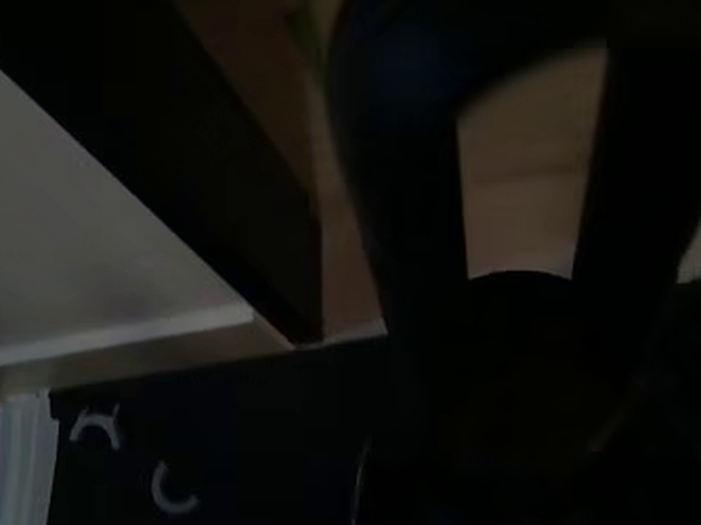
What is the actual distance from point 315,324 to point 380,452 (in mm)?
776

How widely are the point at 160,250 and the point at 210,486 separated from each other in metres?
0.262

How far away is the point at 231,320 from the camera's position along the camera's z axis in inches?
32.15

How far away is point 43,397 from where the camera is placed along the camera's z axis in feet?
3.090

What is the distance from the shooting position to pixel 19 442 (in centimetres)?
93.0

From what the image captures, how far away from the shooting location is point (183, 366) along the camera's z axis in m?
0.897

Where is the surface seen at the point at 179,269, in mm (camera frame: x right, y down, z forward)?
(-144, 7, 737)

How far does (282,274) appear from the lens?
2.633ft

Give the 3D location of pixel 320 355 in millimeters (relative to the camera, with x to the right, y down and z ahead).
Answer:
(-30, 94, 857)

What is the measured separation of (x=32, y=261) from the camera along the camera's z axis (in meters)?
0.714

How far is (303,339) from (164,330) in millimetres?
133

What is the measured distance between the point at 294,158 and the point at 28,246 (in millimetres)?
345

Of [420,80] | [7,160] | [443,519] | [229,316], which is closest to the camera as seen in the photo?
[420,80]

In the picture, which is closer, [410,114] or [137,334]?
[410,114]

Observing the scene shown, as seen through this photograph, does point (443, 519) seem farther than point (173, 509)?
No

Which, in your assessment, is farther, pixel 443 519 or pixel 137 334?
pixel 137 334

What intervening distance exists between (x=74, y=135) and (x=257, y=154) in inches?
10.53

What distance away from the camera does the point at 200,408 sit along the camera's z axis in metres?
0.875

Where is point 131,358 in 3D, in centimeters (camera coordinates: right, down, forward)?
(-21.9, 9.7, 87.5)

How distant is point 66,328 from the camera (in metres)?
0.839

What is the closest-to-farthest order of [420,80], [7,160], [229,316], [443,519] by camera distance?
1. [420,80]
2. [443,519]
3. [7,160]
4. [229,316]

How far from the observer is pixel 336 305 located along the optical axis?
87.7 cm

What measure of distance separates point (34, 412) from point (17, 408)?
0.074 feet
